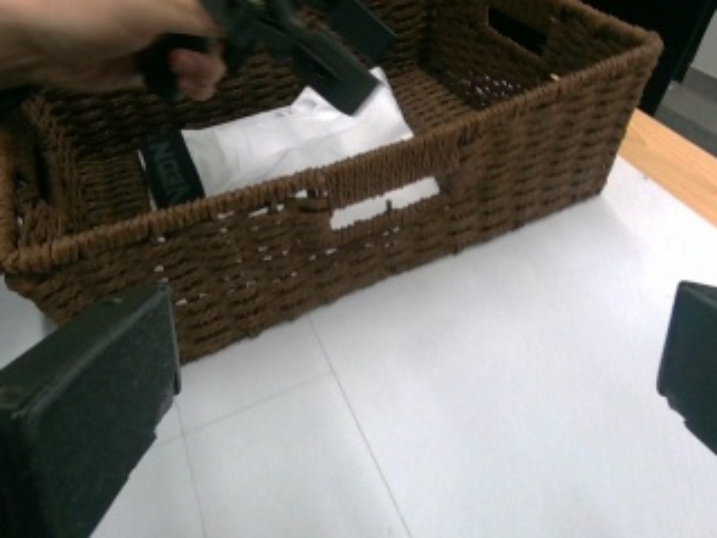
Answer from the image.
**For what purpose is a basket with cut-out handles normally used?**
Storing and carrying items

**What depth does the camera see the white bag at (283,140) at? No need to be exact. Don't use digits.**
forty-three centimetres

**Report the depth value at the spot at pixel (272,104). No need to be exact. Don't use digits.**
forty-eight centimetres

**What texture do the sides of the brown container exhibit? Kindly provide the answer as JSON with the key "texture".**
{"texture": "woven"}

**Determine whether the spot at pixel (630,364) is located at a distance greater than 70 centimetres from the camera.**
no

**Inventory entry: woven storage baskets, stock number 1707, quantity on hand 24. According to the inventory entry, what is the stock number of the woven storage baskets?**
The stock number of the woven storage baskets is 1707.

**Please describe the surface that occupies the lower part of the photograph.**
It is a smooth, white, flat surface marked with thin dark lines.

